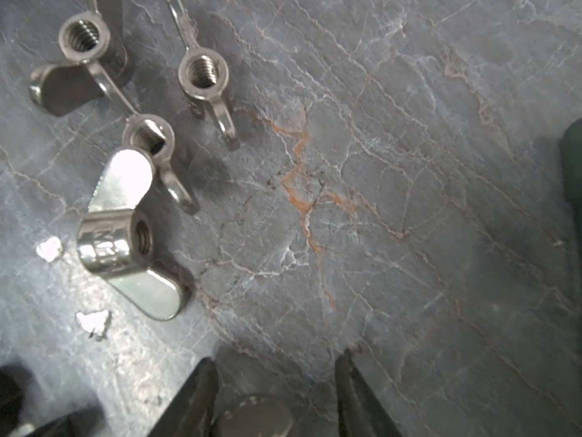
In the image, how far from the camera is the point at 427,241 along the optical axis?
0.369 ft

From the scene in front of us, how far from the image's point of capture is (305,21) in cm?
11.9

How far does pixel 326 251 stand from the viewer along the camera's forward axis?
107 mm

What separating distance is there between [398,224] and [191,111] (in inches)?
3.61

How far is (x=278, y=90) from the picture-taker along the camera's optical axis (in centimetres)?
11.4

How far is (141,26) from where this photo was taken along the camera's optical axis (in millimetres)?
111

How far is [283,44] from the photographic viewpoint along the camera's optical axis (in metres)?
0.116

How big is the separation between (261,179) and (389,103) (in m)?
0.061

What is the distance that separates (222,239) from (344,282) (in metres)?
0.049

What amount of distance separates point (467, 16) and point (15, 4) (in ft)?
0.628

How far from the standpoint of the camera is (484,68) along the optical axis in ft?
0.412

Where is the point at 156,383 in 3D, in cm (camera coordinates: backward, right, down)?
(-9.4, -4.8, 5.4)

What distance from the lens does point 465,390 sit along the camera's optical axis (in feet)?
0.350

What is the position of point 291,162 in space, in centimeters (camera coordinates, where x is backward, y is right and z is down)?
(-11.0, 0.0, -2.1)

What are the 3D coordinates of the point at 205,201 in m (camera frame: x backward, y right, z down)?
(-0.104, -0.033, -0.006)

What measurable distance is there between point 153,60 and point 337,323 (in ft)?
0.397

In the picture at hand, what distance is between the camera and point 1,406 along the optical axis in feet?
0.264

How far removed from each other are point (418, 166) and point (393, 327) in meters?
0.059
